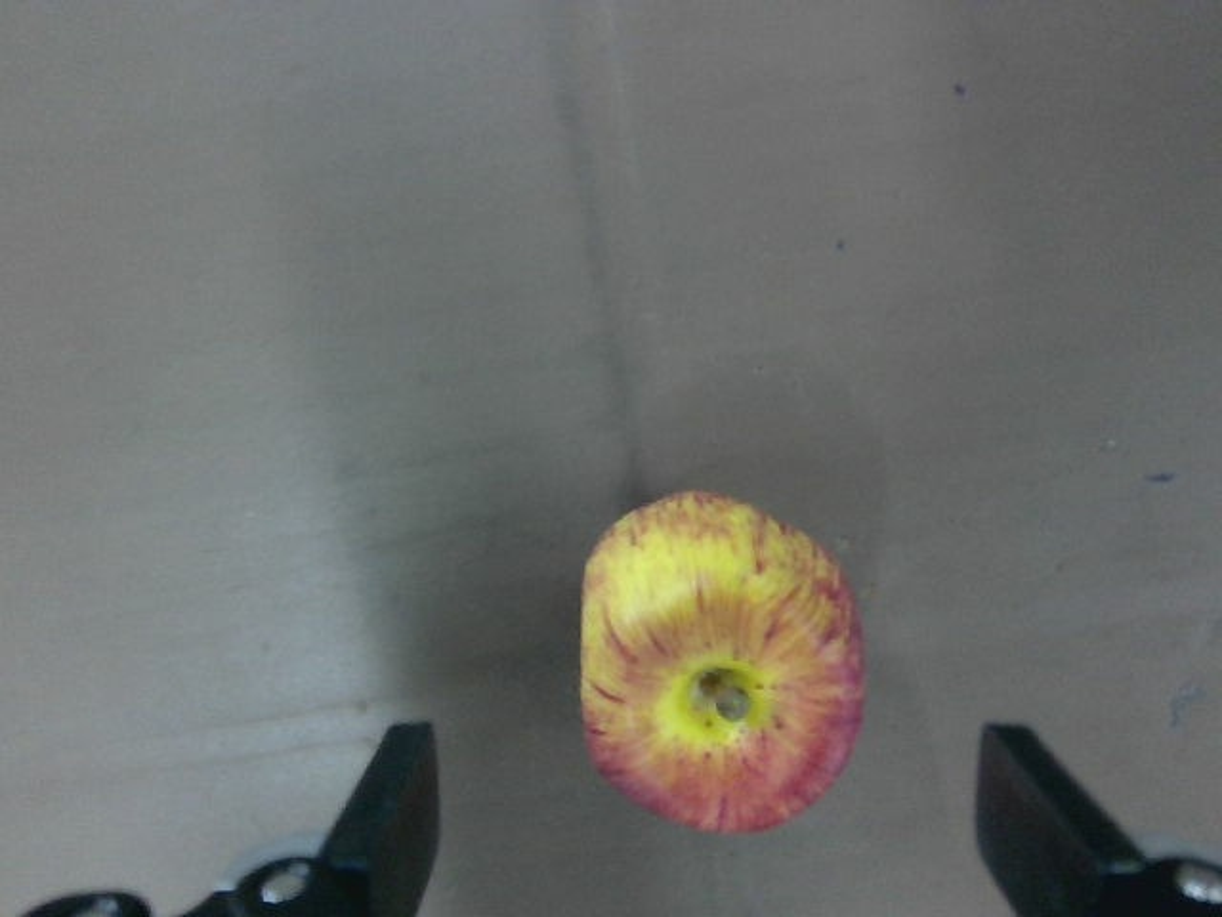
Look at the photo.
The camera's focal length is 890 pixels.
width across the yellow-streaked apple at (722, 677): 5.6 cm
